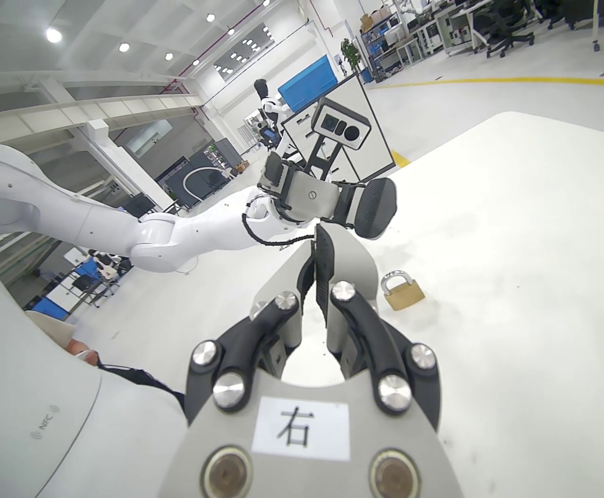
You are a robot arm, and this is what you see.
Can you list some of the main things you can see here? Padlock, white table, robot arm, grippers, office chairs, plant.
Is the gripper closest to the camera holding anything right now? No, it doesn't appear to be holding anything.
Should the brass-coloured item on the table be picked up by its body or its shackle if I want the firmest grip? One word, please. Body.
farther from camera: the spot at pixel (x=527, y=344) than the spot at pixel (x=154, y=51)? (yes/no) no
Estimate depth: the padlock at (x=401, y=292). 28.3 cm
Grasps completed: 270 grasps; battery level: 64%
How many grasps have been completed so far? 270 grasps have been completed so far.
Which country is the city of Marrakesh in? Marrakesh is in Morocco.
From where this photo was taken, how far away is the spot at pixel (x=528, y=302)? 21.2 cm
